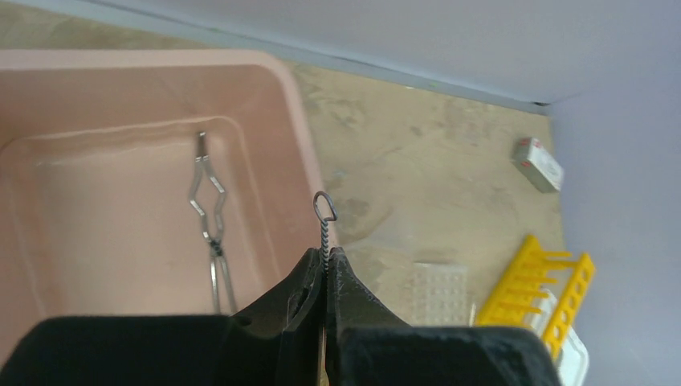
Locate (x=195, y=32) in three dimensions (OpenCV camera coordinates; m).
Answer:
(-0.163, -0.177, 0.371)

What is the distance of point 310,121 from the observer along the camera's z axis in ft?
1.419

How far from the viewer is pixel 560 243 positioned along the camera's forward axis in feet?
2.349

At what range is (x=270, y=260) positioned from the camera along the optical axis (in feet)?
1.169

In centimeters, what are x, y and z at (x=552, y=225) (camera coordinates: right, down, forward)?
(42.5, 6.0, 70.6)

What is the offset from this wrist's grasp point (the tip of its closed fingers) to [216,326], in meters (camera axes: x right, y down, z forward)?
(-0.005, -0.012, -0.115)

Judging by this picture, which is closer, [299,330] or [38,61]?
[299,330]

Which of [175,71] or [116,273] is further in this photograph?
[116,273]

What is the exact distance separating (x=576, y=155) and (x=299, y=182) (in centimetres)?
69.7

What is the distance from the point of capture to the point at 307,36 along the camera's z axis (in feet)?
1.384

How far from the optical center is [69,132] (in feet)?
0.884

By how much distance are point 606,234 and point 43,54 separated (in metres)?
0.855

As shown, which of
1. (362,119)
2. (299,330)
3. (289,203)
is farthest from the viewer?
(362,119)

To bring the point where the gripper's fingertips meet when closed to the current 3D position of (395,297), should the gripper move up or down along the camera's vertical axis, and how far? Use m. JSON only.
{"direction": "down", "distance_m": 0.113}

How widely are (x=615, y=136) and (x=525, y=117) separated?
0.169 metres

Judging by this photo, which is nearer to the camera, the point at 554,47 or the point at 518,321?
the point at 554,47

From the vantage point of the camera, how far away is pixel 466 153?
1.916 ft

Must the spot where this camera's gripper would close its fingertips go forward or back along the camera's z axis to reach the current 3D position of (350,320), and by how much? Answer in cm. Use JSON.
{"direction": "back", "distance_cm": 7.4}

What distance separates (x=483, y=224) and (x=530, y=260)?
0.120 m

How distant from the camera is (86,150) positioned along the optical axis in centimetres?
30.1

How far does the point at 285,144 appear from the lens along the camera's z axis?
0.276m

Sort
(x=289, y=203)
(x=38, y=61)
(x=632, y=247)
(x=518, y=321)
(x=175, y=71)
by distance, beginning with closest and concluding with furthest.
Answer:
(x=38, y=61) < (x=175, y=71) < (x=289, y=203) < (x=518, y=321) < (x=632, y=247)

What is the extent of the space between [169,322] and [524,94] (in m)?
0.789

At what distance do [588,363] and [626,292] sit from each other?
0.568 ft

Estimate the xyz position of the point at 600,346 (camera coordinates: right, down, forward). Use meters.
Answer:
(0.515, 0.304, 0.689)

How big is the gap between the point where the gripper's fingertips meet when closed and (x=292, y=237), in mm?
162

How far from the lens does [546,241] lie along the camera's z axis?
0.686 m
